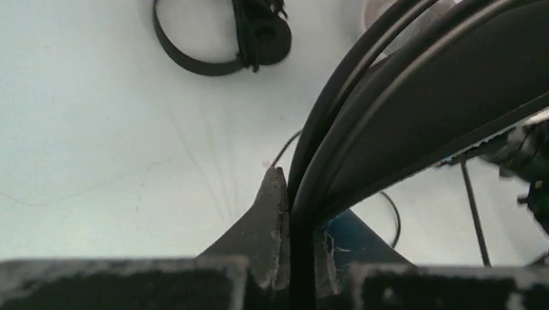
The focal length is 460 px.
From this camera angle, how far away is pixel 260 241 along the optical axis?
87 millimetres

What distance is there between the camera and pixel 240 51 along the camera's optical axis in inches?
23.05

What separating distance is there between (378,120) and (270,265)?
0.123 ft

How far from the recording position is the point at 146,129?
53.2 cm

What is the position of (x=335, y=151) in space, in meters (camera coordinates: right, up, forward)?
(0.013, 0.001, 0.093)

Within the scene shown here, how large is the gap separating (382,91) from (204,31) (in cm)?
55.1

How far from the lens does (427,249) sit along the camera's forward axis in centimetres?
59.5

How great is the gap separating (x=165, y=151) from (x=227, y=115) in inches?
3.56

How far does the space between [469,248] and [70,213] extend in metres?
0.499

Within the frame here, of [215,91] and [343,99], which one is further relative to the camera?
[215,91]

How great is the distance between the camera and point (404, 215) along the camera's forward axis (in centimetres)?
60.3

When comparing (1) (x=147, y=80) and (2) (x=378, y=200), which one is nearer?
(1) (x=147, y=80)

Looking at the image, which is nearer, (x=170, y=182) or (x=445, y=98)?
(x=445, y=98)

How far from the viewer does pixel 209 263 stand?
0.116 feet

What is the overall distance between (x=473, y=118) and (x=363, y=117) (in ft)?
0.070

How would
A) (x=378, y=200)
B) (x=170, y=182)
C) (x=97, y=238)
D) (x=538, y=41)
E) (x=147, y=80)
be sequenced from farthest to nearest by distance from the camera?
(x=378, y=200), (x=147, y=80), (x=170, y=182), (x=97, y=238), (x=538, y=41)

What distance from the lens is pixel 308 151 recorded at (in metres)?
0.103

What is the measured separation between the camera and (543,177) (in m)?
0.408

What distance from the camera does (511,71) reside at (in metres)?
0.082

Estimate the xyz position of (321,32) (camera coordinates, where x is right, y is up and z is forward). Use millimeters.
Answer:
(72, 187, 675)

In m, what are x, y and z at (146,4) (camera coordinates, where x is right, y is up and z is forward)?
(-0.166, 0.196, 0.592)

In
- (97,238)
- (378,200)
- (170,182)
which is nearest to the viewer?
(97,238)

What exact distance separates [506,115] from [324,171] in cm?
3.7
